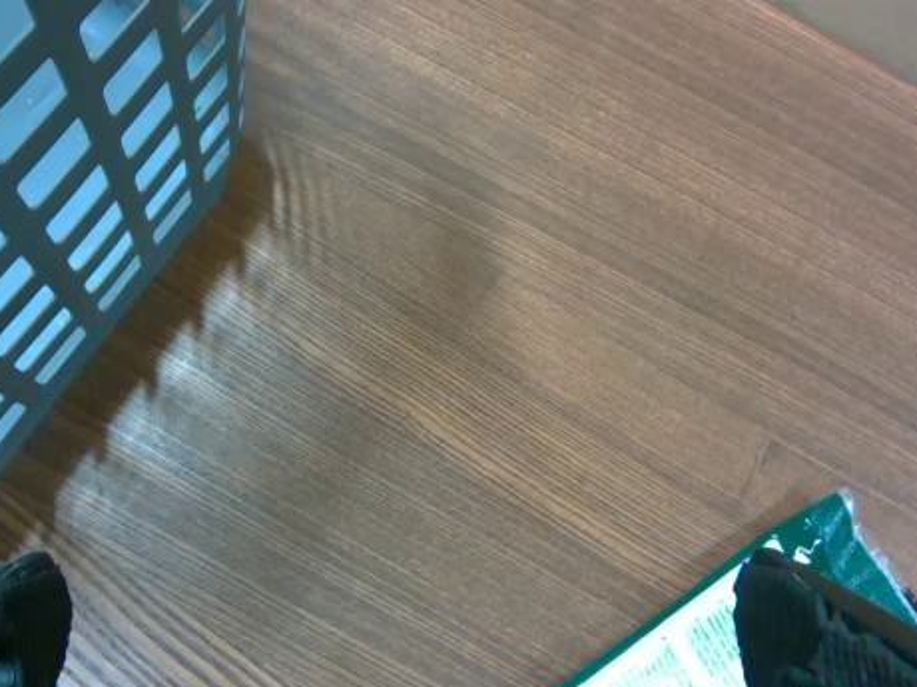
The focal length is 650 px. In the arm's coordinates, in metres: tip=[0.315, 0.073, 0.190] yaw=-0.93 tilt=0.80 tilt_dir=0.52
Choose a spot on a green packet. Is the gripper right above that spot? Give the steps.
Green packet: at (668, 674)
Going straight down, the gripper lands at: (349, 585)
Error right in the picture ≈ 0.145 m
Error up in the picture ≈ -0.037 m
Picture right, in the arm's axes = (cos(yaw), sin(yaw)) = (cos(-0.93), sin(-0.93)) = (0.598, -0.802)
Picture up, in the arm's axes = (-sin(yaw), cos(yaw)) = (0.802, 0.598)
Move = error right × picture right + error up × picture up = 0.145 × (0.598, -0.802) + (-0.037) × (0.802, 0.598) = (0.057, -0.138) m
New position = tip + move = (0.315, 0.073) + (0.057, -0.138) = (0.372, -0.065) m
Distance to move = √(0.057² + (-0.138)²) = 0.149 m
Lined up (within 0.02 m)? 0.149 ≥ 0.02, so no
